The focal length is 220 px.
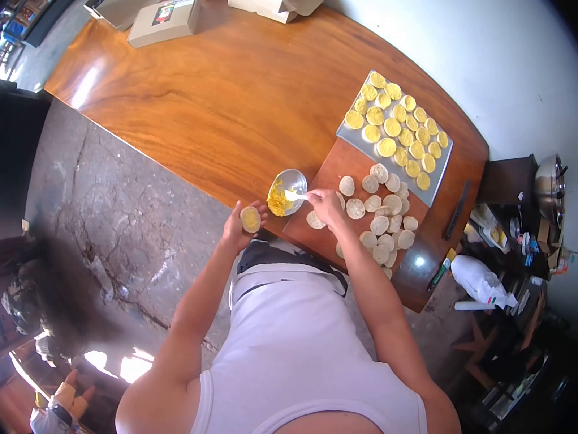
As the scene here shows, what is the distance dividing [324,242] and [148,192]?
4.297ft

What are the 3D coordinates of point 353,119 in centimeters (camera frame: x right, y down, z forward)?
(21.4, -31.6, 65.7)

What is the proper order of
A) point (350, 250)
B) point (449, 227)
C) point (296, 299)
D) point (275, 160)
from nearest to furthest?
1. point (296, 299)
2. point (350, 250)
3. point (275, 160)
4. point (449, 227)

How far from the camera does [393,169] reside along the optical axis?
714mm

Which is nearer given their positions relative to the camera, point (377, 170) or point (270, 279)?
point (270, 279)

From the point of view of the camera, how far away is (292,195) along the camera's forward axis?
62.7 cm

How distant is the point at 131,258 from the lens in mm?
1376

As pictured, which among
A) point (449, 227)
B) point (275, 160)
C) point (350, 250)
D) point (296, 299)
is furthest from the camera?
point (449, 227)

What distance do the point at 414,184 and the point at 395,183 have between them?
0.358 ft

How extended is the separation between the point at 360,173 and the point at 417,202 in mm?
262

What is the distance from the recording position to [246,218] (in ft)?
1.91

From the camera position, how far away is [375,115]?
0.66 metres

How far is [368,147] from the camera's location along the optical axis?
0.69 meters

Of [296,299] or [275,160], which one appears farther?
[275,160]

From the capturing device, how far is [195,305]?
1.277 ft

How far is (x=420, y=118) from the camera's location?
2.259ft

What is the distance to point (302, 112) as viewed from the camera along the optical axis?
2.068ft

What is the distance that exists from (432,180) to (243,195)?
0.69 m

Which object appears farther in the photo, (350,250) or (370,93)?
(370,93)

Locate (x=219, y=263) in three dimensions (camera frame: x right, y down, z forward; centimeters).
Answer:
(-15.6, 10.5, 48.1)

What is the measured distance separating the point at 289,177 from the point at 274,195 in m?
0.07

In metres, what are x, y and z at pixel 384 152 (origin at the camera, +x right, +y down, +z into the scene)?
(0.318, -0.214, 0.671)

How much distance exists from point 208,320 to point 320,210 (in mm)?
356
